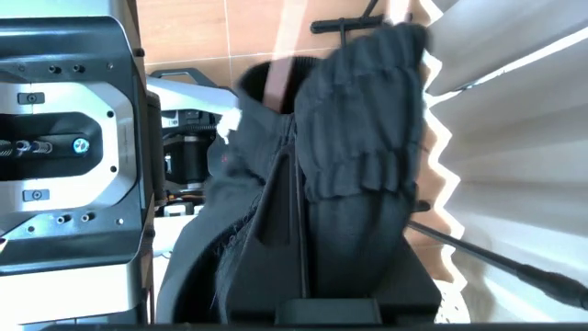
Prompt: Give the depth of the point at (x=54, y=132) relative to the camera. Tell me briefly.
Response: About 344 millimeters.

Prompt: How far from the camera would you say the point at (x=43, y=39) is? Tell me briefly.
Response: Looks like 339 millimeters.

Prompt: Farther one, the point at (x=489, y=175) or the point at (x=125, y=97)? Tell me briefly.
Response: The farther one is the point at (x=489, y=175).

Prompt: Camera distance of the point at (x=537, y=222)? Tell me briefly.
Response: 719 millimeters from the camera.

